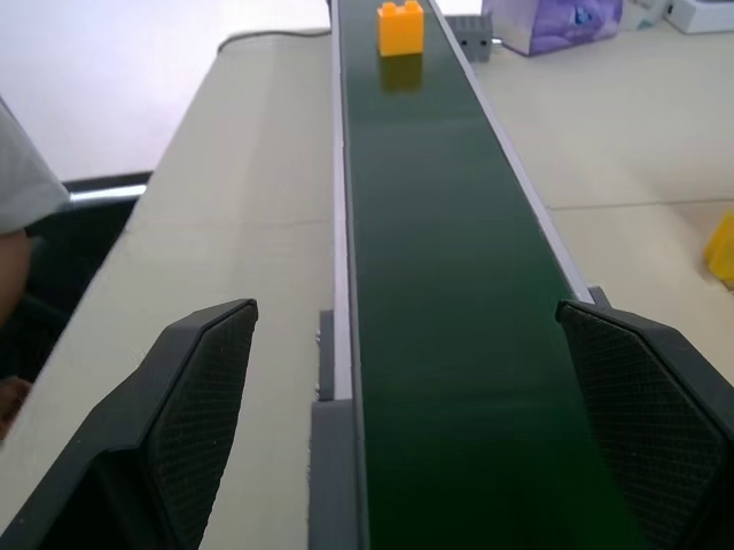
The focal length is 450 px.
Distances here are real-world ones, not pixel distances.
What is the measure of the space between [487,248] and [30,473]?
0.224m

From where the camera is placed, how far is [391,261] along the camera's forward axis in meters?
0.169

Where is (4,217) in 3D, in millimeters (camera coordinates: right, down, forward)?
(-427, -71, 523)

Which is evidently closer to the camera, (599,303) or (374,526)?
(374,526)

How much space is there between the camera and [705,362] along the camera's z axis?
0.225 feet

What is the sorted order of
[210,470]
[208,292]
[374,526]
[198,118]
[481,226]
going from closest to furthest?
[210,470] → [374,526] → [481,226] → [208,292] → [198,118]

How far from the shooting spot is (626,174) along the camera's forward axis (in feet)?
1.096

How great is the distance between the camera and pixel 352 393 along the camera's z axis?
0.129 m

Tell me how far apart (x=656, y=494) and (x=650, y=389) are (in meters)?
0.016

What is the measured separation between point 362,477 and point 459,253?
0.299 ft

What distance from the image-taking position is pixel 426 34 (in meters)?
0.350

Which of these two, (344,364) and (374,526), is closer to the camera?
(374,526)

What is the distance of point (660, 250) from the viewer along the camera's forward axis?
0.278 m

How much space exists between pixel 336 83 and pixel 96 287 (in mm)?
200

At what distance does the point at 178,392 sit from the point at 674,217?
1.091 ft

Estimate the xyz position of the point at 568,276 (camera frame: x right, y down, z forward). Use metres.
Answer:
(0.071, 0.000, 0.163)

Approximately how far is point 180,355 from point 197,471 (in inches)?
0.71

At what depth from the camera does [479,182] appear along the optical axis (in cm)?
20.7

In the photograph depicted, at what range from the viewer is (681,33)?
51.4cm

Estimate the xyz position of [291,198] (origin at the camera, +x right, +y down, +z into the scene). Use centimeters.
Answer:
(-5.7, -5.8, 33.7)

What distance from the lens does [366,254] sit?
17.2 centimetres

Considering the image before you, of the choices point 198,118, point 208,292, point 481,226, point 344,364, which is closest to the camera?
point 344,364

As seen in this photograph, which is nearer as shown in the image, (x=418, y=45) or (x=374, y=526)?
(x=374, y=526)
